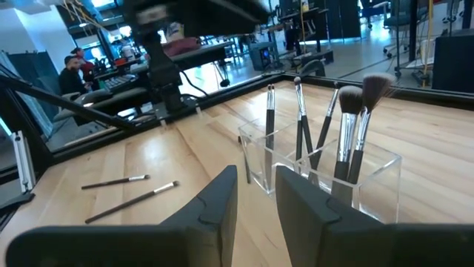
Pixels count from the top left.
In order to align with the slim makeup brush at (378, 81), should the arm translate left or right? It's right for the slim makeup brush at (378, 81).
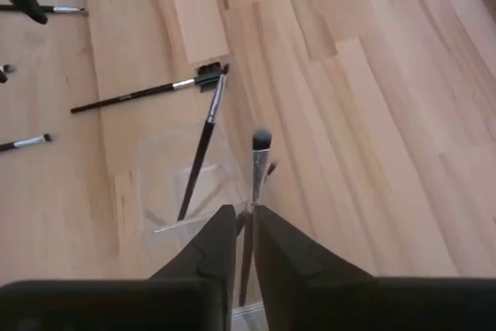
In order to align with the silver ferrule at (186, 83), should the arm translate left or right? It's left for the silver ferrule at (186, 83).
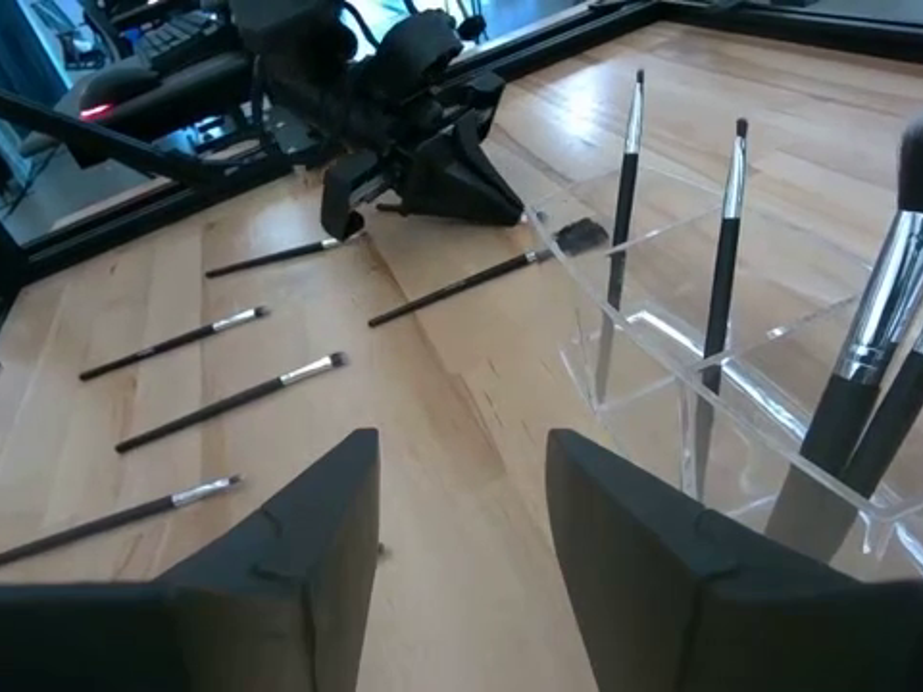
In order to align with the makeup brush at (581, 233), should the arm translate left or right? It's right for the makeup brush at (581, 233).
